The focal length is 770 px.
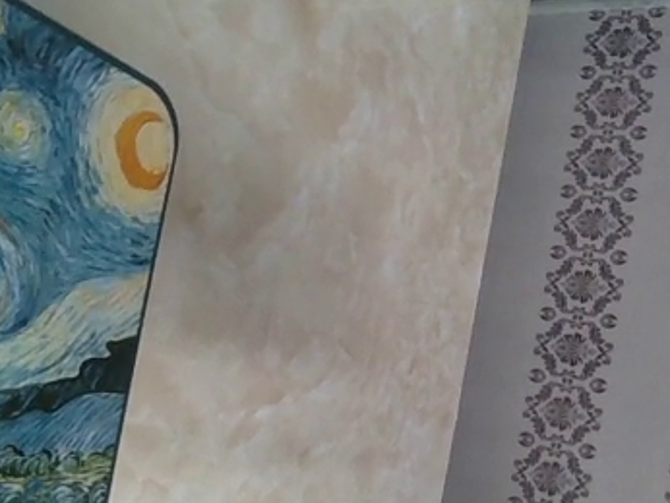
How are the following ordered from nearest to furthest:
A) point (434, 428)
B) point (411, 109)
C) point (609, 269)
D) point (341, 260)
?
point (341, 260), point (411, 109), point (434, 428), point (609, 269)

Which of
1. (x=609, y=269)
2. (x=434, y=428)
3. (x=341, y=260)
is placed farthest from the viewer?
(x=609, y=269)

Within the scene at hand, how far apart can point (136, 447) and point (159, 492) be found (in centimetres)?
2.8

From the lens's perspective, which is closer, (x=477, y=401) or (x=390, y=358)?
(x=390, y=358)

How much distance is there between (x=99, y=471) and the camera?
19.0cm

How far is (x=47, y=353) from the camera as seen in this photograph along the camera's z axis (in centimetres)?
17.4

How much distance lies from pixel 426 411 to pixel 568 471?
17.7 centimetres

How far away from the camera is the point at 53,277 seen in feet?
0.571

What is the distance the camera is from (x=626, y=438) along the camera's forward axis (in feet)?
2.128

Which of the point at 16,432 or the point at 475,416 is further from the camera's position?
the point at 475,416

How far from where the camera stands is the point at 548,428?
681mm

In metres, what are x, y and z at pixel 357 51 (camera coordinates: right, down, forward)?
(0.013, -0.111, 0.439)

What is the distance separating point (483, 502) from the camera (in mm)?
689

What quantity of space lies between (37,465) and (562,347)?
0.592 m

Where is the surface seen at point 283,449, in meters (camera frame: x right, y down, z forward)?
(-0.028, 0.108, 0.406)

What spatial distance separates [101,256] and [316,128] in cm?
23.8

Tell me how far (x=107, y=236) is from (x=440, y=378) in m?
0.448

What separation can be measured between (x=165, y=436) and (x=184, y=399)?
1.8 cm

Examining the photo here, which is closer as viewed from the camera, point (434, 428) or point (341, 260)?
point (341, 260)

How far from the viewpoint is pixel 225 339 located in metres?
0.355

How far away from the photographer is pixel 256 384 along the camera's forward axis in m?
0.378

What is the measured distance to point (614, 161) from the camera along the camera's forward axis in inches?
28.15

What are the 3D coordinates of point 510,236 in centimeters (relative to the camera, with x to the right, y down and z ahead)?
(17.1, -1.3, 74.2)
